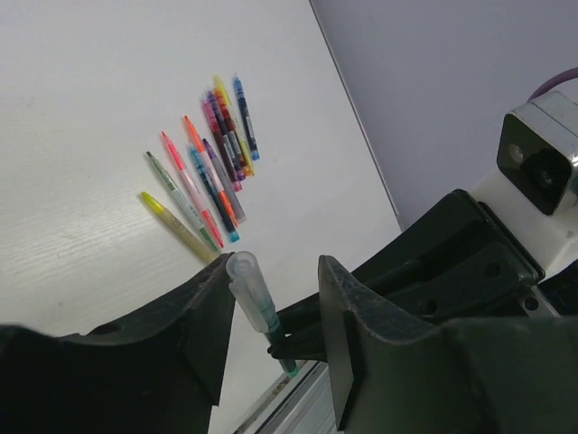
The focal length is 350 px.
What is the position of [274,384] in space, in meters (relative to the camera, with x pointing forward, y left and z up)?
(0.394, 0.019, -0.182)

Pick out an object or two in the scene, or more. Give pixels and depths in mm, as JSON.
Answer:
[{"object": "bench", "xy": [90, 108], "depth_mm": 320}, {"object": "pen cap", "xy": [246, 276], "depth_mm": 127}]

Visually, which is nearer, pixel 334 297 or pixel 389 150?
pixel 334 297

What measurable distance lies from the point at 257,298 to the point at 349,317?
6.5 cm

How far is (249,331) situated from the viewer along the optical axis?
0.389m

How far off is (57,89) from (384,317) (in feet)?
1.128

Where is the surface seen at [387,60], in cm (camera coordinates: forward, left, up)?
(69.7, -19.1, 32.1)

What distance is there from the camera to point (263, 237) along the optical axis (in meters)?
0.440

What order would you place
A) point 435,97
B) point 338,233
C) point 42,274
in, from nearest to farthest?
1. point 42,274
2. point 338,233
3. point 435,97

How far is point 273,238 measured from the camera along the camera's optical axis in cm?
45.1

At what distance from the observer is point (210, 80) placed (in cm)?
43.9

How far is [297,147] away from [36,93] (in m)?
0.332

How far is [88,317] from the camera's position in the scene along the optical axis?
0.910 feet

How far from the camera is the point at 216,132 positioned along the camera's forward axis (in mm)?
419

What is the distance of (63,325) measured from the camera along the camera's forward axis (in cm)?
26.4

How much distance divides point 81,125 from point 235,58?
248 millimetres

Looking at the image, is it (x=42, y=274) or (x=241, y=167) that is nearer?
(x=42, y=274)

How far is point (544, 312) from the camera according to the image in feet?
0.523
